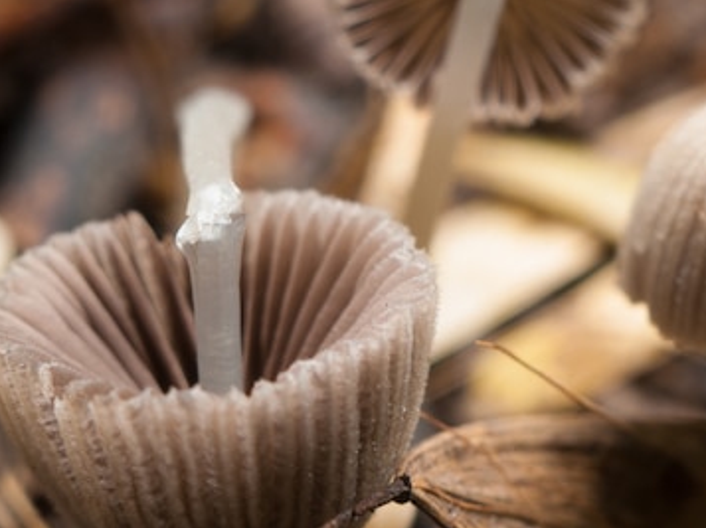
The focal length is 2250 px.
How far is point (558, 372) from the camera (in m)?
0.109
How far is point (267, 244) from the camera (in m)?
0.079
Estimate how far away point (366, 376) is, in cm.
6.8
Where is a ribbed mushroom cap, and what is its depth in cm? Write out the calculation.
Position in the image: (184, 438)
Opposite edges: (2, 418), (426, 351)
Size in pixels = sqrt((426 - 2)^2 + (418 - 351)^2) = 429 px
Actual size: about 1.3 cm
Depth = focal length * actual size / size in pixels = 2250 * 1.3 / 429 = 6.8 cm
